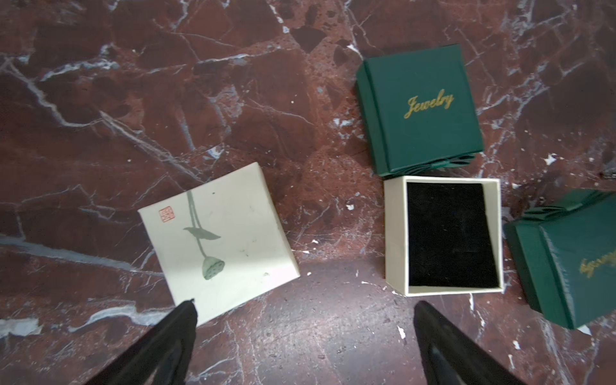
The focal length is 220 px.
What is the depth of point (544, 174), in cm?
22.1
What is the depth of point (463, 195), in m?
0.182
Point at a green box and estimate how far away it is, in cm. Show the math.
Pixel: (415, 99)
Endpoints: (364, 121), (473, 102)
Size in pixels = √((473 − 364)² + (121 − 102)²) = 111 px
Physical size ≈ 8.8 cm
Depth = focal length × physical size ÷ size in pixels = 220 × 8.8 ÷ 111 = 17.4 cm
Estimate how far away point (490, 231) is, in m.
0.179
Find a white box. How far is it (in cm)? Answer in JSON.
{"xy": [396, 206], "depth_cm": 17.4}
